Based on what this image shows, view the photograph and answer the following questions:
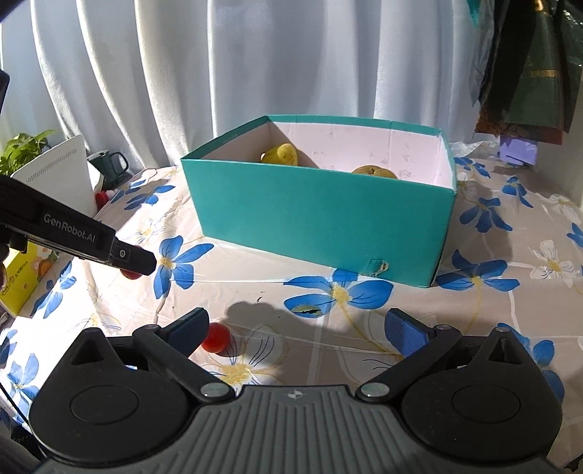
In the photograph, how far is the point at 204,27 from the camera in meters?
0.38

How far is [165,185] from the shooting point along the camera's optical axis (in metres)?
0.51

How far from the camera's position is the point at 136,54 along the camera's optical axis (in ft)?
1.37

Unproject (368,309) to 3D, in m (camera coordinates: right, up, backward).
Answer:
(0.068, -0.058, -0.238)

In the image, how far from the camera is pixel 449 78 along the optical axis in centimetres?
43.7

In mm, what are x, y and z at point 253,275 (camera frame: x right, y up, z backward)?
(-44, -31, -287)

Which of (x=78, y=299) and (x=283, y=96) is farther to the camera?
(x=283, y=96)

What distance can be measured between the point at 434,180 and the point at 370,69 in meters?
0.29

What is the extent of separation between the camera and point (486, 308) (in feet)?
0.70

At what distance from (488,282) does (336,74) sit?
0.47 meters

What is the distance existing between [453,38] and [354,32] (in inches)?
8.69

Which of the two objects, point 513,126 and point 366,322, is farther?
point 513,126

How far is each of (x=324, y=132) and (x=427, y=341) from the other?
38.1 centimetres

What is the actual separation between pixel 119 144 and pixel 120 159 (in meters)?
0.04

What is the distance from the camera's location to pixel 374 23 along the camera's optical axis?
1.284ft

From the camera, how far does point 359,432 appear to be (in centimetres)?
4.3

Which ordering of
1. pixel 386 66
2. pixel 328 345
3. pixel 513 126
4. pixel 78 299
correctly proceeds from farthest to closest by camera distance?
pixel 386 66 > pixel 513 126 > pixel 78 299 > pixel 328 345

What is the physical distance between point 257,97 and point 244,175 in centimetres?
33.7

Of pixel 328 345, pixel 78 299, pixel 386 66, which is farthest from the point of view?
pixel 386 66

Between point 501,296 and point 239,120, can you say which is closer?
point 501,296

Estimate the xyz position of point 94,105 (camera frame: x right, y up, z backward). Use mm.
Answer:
(-503, 352, -476)

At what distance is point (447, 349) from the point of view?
70 mm

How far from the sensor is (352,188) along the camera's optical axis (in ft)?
0.71
